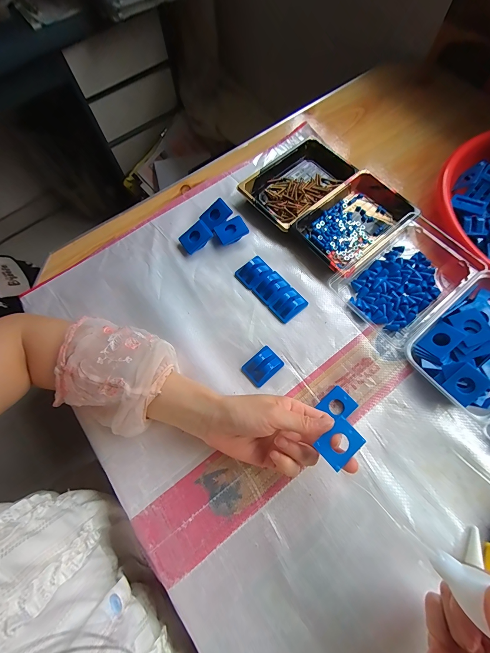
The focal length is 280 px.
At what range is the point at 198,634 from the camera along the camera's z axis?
269mm

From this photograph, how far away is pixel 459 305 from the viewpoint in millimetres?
343

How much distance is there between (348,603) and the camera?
275mm

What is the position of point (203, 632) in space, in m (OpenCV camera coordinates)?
(-0.039, 0.290, 0.270)

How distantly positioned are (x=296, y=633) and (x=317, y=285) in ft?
1.220

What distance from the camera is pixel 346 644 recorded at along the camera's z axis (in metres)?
0.267

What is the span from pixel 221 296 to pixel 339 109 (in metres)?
0.428

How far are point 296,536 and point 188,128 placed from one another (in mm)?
1231

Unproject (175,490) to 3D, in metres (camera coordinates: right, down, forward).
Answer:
(-0.076, 0.180, 0.312)

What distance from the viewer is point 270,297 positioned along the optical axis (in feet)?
1.258

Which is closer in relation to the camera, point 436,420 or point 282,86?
point 436,420

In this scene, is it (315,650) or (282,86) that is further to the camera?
(282,86)

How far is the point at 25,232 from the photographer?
4.731ft

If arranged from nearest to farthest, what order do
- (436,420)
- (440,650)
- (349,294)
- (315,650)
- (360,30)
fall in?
(440,650) → (315,650) → (436,420) → (349,294) → (360,30)

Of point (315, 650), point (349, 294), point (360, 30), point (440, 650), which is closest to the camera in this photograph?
point (440, 650)

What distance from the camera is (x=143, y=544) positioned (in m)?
0.295

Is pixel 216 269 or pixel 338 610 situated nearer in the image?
pixel 338 610

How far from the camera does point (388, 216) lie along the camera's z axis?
0.431 meters

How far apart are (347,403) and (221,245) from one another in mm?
275

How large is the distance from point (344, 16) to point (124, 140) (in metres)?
0.905

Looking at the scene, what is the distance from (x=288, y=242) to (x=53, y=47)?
89.6 centimetres

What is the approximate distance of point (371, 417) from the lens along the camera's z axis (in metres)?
0.332

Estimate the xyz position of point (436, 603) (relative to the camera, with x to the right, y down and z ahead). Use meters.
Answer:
(0.161, 0.234, 0.240)
